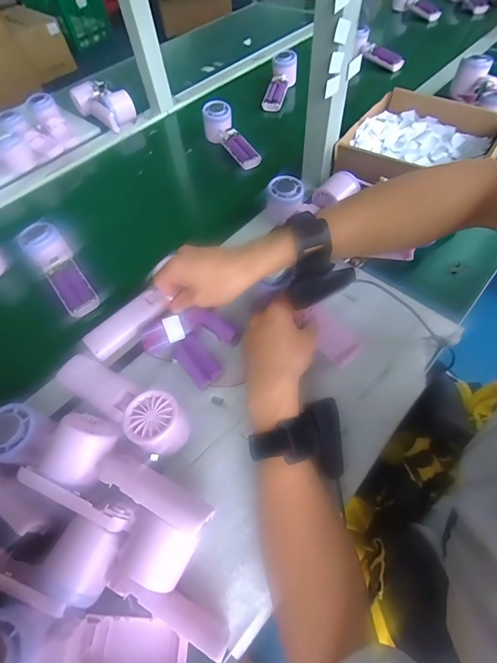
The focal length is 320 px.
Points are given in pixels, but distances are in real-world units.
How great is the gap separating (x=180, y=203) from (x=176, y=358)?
611 millimetres

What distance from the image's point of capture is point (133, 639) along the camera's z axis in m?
0.257

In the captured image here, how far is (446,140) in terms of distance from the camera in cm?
54.9

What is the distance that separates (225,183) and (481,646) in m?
0.909

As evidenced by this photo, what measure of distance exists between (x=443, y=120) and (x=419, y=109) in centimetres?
4.6

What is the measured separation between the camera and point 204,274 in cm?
32.3

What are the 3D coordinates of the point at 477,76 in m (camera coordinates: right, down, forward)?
(0.454, -0.506, 0.631)

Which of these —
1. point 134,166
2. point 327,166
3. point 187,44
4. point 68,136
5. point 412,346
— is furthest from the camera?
point 187,44

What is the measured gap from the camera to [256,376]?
0.291m

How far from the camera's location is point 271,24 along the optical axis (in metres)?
1.056

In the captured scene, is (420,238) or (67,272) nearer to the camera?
(420,238)

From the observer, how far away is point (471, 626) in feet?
0.758

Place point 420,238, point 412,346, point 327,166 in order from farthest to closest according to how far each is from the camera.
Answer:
point 327,166 > point 412,346 > point 420,238

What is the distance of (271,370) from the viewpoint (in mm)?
291

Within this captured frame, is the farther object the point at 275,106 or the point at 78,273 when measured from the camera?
the point at 275,106

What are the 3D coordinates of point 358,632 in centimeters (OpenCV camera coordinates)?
(8.3, 22.5, 23.8)

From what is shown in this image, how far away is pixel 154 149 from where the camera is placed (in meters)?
0.742

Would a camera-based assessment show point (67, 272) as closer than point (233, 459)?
No

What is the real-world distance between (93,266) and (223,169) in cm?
41.1

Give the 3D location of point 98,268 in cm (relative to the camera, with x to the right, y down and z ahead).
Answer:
(-37.4, -15.6, 79.1)

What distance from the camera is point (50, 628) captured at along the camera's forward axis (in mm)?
251

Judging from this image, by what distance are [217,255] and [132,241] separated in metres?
0.574

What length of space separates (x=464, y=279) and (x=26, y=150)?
796 millimetres
